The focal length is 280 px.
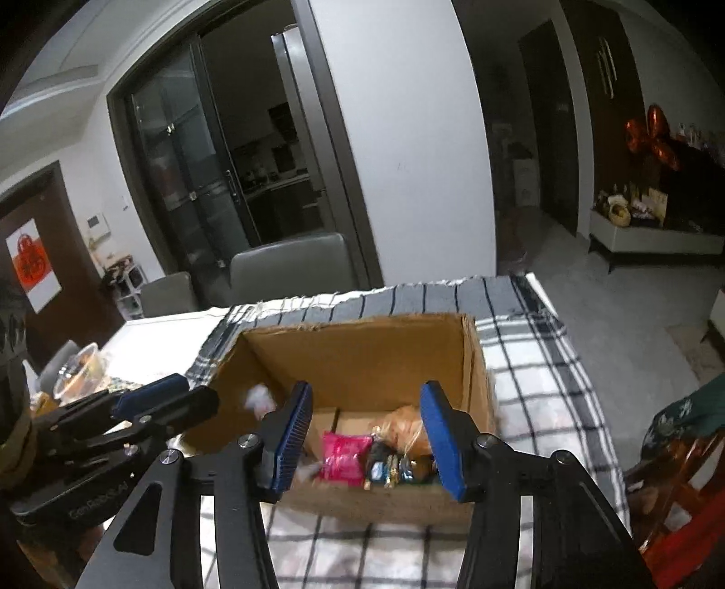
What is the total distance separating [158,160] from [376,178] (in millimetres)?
1474

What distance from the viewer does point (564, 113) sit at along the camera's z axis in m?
1.50

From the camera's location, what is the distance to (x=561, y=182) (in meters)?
2.04

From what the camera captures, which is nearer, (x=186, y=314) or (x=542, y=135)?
(x=186, y=314)

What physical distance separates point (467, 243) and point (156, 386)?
1336 mm

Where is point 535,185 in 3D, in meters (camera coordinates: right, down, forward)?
(1.962, -1.464, 2.566)

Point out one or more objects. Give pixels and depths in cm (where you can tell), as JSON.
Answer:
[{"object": "clear bag", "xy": [406, 428]}, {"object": "pink snack packet", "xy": [342, 456], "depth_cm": 26.7}]

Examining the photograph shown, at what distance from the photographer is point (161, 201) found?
4.721ft

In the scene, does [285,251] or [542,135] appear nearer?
[285,251]

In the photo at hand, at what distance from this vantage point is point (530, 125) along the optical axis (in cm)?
221.9

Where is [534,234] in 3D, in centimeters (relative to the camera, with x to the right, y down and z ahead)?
(155.6, -72.1, 218.4)

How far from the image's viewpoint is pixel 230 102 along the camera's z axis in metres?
2.56

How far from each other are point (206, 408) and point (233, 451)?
0.08 m

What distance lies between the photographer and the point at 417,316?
0.23 meters

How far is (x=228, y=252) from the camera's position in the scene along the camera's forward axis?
1627mm

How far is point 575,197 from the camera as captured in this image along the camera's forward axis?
6.010ft

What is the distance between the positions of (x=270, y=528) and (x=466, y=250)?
1.32 meters

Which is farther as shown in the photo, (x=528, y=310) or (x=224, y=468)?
(x=528, y=310)
